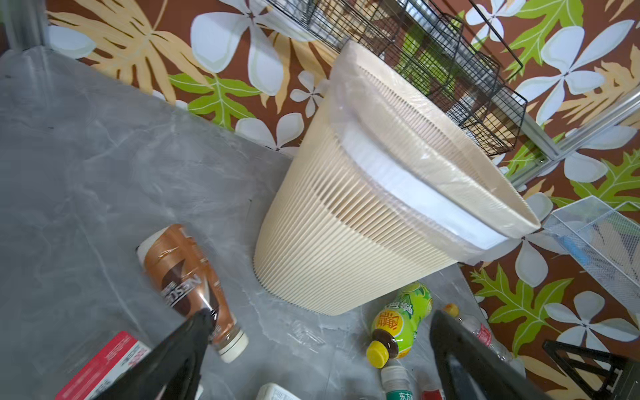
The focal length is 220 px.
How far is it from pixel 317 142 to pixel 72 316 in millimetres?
296

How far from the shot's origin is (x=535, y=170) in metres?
0.70

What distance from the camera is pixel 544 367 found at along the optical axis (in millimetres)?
574

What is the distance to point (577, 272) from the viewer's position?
572 millimetres

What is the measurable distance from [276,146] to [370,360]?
0.49 meters

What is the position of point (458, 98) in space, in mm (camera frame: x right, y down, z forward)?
(342, -226, 547)

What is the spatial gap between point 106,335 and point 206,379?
0.11 meters

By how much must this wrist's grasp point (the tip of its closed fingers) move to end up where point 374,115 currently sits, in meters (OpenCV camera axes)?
(0.040, -0.105, 0.064)

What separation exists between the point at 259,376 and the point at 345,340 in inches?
5.92

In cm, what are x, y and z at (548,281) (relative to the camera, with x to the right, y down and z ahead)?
(63.2, 21.5, 61.4)

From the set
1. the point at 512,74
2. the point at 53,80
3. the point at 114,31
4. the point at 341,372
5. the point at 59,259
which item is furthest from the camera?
the point at 512,74

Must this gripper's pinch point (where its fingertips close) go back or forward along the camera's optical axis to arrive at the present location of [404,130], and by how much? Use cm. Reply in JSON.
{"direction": "forward", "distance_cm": 5.7}

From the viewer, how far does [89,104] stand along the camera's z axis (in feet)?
1.23

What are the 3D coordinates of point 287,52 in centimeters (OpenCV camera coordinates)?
(-6.4, -27.6, 45.7)

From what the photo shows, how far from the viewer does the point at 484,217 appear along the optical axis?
18.2 centimetres

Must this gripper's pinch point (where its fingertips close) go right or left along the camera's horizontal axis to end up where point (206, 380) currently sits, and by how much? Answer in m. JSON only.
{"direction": "left", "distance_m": 0.125}

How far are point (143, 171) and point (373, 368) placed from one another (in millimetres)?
476

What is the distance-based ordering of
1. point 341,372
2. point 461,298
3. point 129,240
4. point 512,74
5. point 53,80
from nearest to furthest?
point 129,240 → point 341,372 → point 53,80 → point 512,74 → point 461,298

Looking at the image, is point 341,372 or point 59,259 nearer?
point 59,259

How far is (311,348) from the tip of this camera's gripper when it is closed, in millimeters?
285

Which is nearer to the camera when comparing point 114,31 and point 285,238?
point 285,238

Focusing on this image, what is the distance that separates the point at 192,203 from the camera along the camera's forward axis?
368mm

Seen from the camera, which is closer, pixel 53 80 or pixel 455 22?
pixel 53 80

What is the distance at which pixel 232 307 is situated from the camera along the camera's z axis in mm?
308

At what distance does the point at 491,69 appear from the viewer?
47.1cm

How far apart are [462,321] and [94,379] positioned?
24.67 inches

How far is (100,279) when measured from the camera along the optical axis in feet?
0.82
